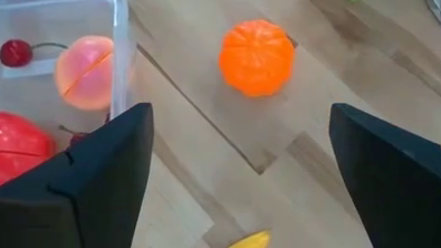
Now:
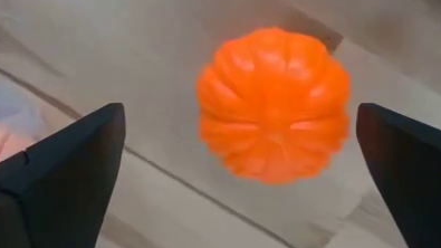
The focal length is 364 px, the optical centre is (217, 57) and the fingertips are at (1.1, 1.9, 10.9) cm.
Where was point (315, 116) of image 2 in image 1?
[274, 50]
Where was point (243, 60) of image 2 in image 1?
[247, 27]
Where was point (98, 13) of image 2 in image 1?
[183, 11]
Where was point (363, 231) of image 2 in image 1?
[293, 160]
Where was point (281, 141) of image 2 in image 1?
[256, 56]
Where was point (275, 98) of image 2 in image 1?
[257, 38]
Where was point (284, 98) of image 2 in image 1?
[260, 39]
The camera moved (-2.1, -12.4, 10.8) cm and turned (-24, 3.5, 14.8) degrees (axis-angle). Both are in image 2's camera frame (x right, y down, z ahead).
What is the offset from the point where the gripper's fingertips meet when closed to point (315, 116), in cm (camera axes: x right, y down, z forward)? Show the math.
In image 1: (274, 50)
Lens distortion: small
Without the rotation = (274, 50) rotated by (24, -3.5, -14.8) degrees = (231, -125)
Disparity in y = -125 - 116 = -241 px
Pixels from centre = -125 - 57 = -182 px
Depth = (focal length × move down - pixels from centre × move ahead) / disparity = (364 × (-12.4) - (-182) × 10.8) / (-241) = (-4513.6 - (-1965.6)) / (-241) = -2548 / (-241) = 10.6 cm
Right of the camera = (x - centre x) × depth / focal length = (315 - 217) × 10.6 / 364 = 2.9 cm
Down from the camera = (y - centre y) × depth / focal length = (116 - 57) × 10.6 / 364 = 1.7 cm
Offset = (right, down, depth) - fingertips = (2.9, 1.7, 10.6) - (1.1, 1.9, 10.9) = (1.8, -0.2, -0.3) cm
Between the fingers? yes
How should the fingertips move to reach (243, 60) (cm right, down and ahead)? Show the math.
In image 1: (247, 27)
Lens distortion: small
Without the rotation = (247, 27) rotated by (24, -3.5, -14.8) degrees = (196, -145)
Disparity in y = -145 - 60 = -205 px
Pixels from centre = -145 - 57 = -202 px
Depth = (focal length × move down - pixels from centre × move ahead) / disparity = (364 × (-12.4) - (-202) × 10.8) / (-205) = (-4513.6 - (-2181.6)) / (-205) = -2332 / (-205) = 11.4 cm
Right of the camera = (x - centre x) × depth / focal length = (243 - 217) × 11.4 / 364 = 0.8 cm
Down from the camera = (y - centre y) × depth / focal length = (60 - 57) × 11.4 / 364 = 0.1 cm
Offset = (right, down, depth) - fingertips = (0.8, 0.1, 11.4) - (1.1, 1.9, 10.9) = (-0.3, -1.8, 0.5) cm
Between the fingers? maybe
